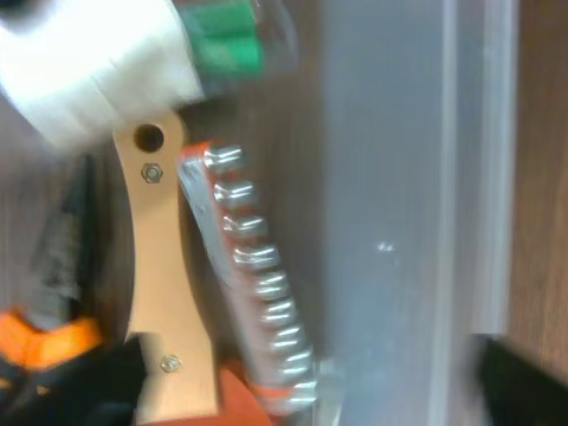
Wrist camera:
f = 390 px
Looking at this photo, is the spot at [2, 284] or the spot at [531, 333] farther from where the picture was taken?
A: the spot at [531, 333]
B: the spot at [2, 284]
Answer:
A
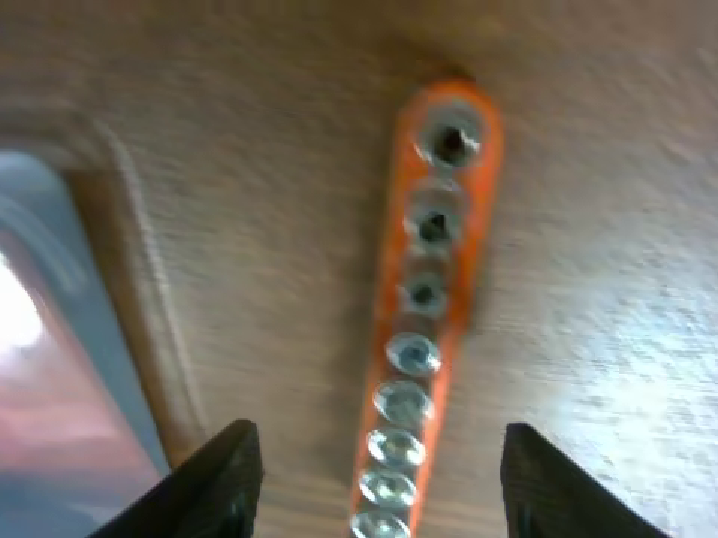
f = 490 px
Looking at this photo, is the spot at [368, 290] or the spot at [371, 511] farther from where the picture was taken?
A: the spot at [368, 290]
B: the spot at [371, 511]
Answer:
B
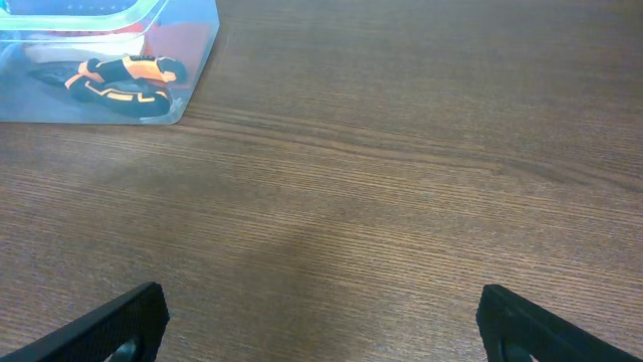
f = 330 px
Looking at this photo, is the spot at [411, 109] or the spot at [330, 199] farther from where the picture was taken?
A: the spot at [411, 109]
B: the spot at [330, 199]
Answer:
A
